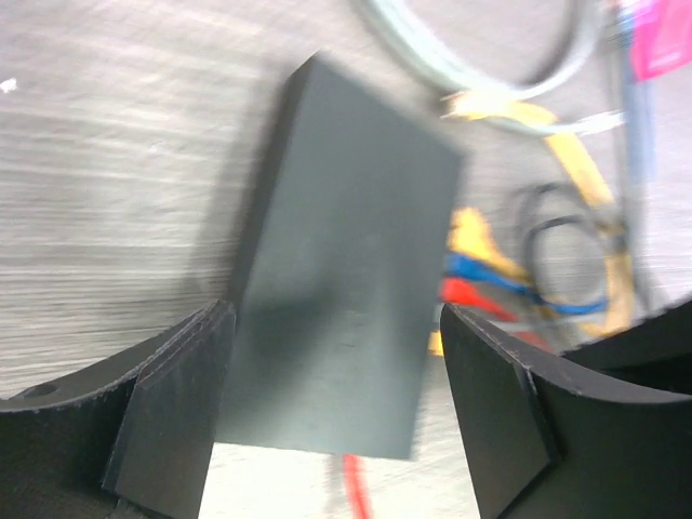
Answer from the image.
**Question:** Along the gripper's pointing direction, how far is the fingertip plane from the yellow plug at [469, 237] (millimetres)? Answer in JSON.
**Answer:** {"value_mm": 80}

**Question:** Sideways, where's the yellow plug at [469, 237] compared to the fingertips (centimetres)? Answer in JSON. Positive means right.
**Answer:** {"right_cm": 7.2}

